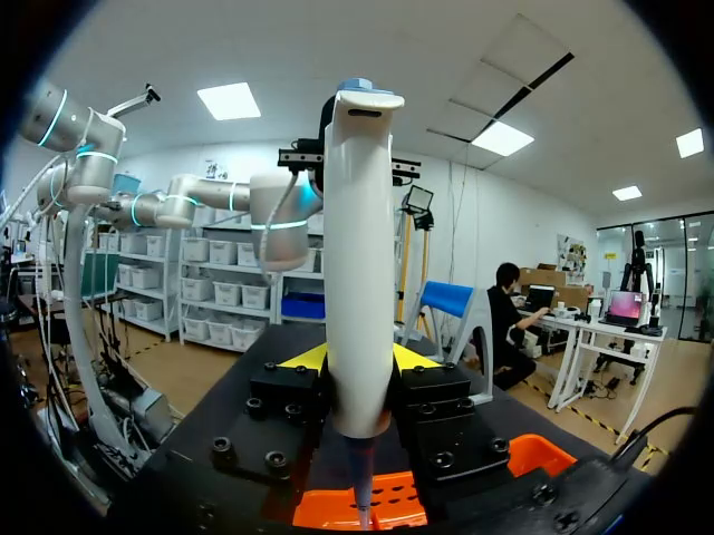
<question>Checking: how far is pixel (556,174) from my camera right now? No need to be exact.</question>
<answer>Approximately 2.5 meters.</answer>
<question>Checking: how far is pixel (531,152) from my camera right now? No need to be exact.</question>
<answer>Approximately 2.2 meters.</answer>
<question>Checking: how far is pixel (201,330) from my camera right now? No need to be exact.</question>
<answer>Approximately 2.0 meters.</answer>
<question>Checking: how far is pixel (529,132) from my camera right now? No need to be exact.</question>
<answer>Approximately 1.8 meters.</answer>
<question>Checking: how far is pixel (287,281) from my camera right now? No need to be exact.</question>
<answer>Approximately 2.7 meters.</answer>
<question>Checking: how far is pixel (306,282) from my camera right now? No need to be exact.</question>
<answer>Approximately 2.7 meters.</answer>
